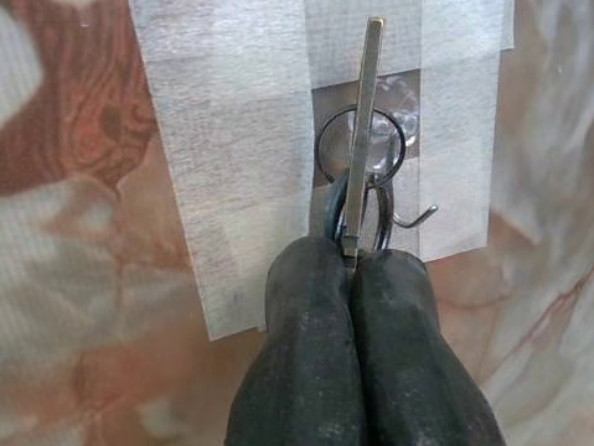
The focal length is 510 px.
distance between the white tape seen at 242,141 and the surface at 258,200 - 1.5 centimeters
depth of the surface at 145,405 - 12.6 centimeters
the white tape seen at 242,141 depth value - 11.6 centimeters
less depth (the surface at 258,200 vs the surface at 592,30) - the surface at 258,200
